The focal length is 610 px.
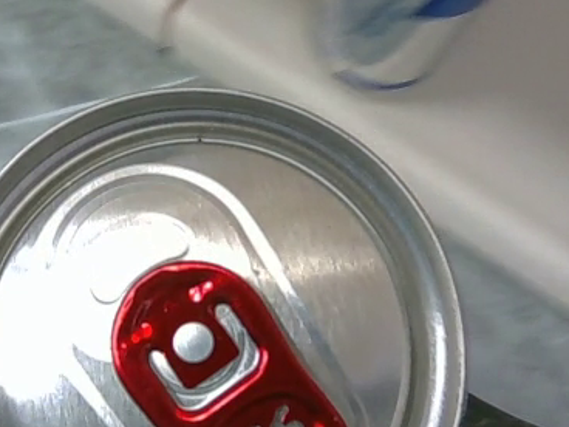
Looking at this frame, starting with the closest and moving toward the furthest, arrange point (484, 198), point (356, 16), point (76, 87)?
point (356, 16)
point (484, 198)
point (76, 87)

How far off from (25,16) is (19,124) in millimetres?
49

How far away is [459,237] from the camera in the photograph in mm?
249

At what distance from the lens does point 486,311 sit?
25.4 centimetres

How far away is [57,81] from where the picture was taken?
259 mm

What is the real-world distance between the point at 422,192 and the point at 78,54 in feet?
0.52

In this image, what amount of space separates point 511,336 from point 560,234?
48mm

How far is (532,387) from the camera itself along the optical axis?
251 mm

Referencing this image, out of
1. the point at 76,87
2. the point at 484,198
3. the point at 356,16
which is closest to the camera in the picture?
the point at 356,16

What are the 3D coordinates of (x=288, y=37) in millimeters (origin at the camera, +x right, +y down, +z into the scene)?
(1, -68, 239)

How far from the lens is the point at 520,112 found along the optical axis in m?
0.24

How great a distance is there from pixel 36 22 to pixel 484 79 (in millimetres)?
189

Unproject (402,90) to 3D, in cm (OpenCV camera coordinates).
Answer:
(4.4, -4.6, 23.6)

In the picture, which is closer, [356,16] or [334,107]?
[356,16]

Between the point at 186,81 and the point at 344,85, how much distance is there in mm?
70

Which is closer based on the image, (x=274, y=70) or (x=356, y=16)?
(x=356, y=16)

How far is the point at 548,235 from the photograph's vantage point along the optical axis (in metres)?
0.23

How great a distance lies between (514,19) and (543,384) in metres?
0.14

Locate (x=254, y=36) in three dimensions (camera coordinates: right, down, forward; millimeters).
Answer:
(-12, -69, 239)

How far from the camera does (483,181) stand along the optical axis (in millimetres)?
234

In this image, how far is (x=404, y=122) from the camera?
23.5cm

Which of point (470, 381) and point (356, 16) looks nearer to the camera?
point (356, 16)

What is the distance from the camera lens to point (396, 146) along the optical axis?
23.5 cm
